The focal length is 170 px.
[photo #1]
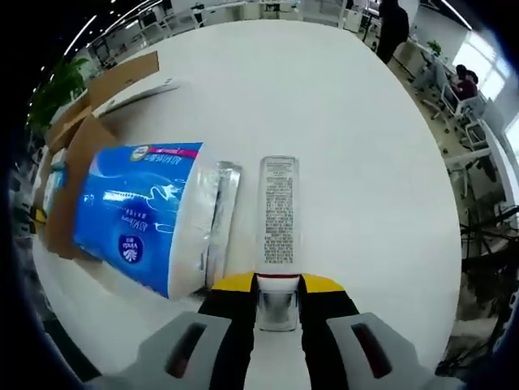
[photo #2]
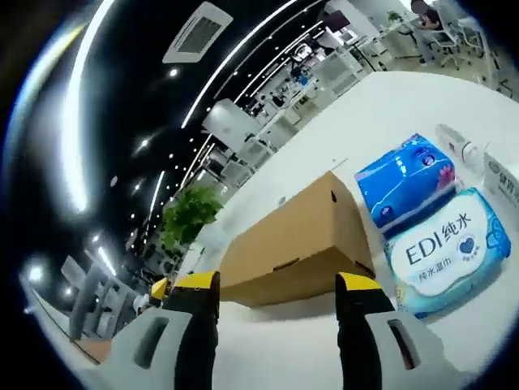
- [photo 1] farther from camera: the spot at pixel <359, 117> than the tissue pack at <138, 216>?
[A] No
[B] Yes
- [B]
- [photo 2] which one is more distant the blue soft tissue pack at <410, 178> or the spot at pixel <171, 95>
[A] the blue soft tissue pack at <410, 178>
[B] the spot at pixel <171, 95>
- [B]
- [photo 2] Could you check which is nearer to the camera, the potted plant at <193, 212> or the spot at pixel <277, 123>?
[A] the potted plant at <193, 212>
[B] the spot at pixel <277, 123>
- [A]
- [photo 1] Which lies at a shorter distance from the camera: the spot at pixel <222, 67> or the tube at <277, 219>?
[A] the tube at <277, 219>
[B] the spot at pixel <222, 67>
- [A]
